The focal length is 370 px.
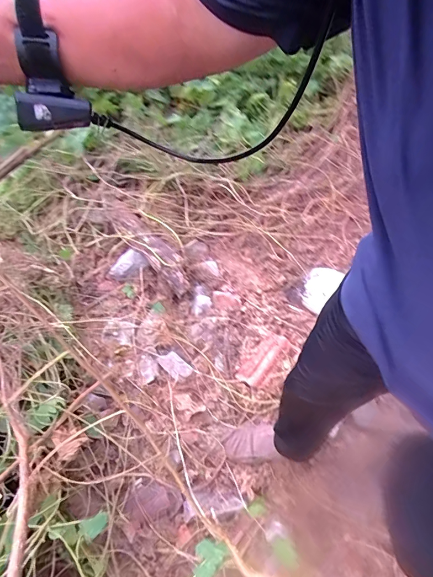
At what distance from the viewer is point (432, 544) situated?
0.734 meters

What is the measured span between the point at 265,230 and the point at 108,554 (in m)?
1.135

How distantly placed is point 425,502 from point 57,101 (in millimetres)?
951

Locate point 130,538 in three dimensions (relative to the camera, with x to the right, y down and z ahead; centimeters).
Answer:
(-21.4, 62.4, 93.2)

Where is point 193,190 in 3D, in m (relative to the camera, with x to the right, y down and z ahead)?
(-0.093, -0.390, 1.477)

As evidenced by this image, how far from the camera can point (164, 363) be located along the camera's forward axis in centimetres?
116.7

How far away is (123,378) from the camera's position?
1.150 m

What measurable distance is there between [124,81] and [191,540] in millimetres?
1046

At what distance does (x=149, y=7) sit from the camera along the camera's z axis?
338mm

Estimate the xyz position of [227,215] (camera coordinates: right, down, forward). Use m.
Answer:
(0.047, -0.301, 1.545)

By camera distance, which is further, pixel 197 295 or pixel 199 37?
pixel 197 295

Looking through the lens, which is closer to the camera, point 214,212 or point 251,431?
point 251,431

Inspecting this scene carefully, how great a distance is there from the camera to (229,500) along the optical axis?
1019mm

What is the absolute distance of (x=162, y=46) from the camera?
350 millimetres

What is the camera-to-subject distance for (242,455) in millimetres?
1060

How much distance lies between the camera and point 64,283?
1.265m

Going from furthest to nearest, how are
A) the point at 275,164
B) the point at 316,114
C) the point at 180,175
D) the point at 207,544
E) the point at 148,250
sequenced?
the point at 316,114, the point at 275,164, the point at 180,175, the point at 148,250, the point at 207,544

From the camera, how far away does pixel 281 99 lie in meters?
1.674

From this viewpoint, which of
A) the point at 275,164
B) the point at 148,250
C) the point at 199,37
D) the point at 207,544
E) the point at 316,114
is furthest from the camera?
the point at 316,114

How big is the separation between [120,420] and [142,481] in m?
0.189

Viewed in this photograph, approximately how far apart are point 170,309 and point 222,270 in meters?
0.273

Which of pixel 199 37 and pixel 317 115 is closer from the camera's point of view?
pixel 199 37

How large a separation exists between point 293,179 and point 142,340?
95.1 centimetres
